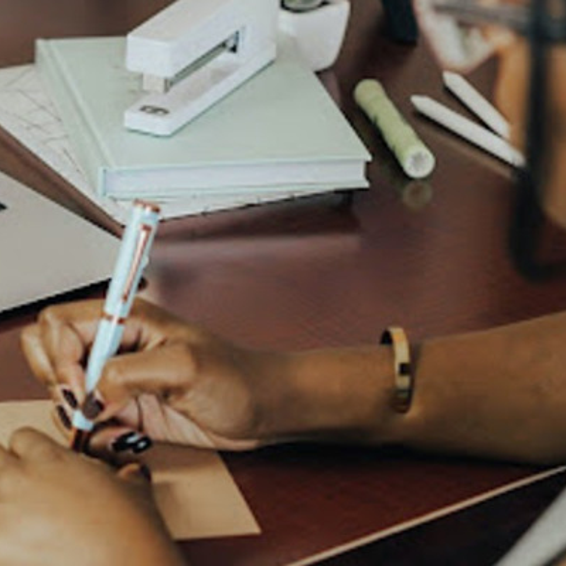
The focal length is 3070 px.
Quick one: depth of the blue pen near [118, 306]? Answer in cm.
156.4 cm
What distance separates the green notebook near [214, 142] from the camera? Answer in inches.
73.4 in
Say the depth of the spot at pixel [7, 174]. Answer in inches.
73.9 in
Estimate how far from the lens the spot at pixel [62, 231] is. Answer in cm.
179.4 cm
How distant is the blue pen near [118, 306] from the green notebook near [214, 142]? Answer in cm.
32.6 cm
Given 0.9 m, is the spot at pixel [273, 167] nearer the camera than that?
nope
